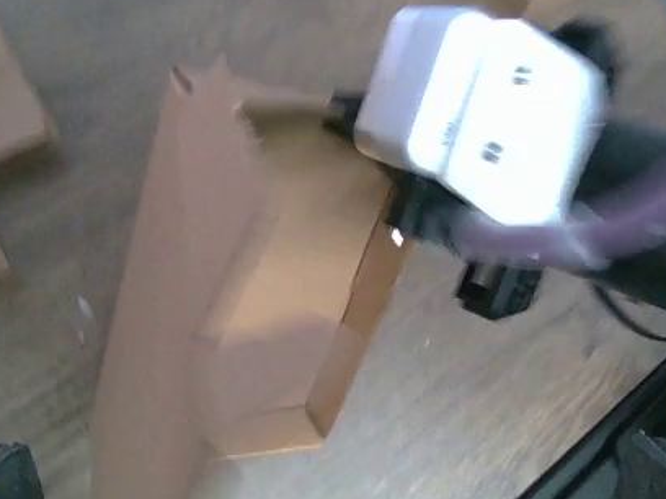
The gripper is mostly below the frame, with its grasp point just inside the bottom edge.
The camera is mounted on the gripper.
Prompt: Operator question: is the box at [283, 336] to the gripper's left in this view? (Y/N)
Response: Y

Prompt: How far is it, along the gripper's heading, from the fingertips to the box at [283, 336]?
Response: Estimated 21.3 centimeters.

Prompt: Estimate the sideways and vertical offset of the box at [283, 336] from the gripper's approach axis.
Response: The gripper should go 2.3 centimeters left and 11.3 centimeters down.

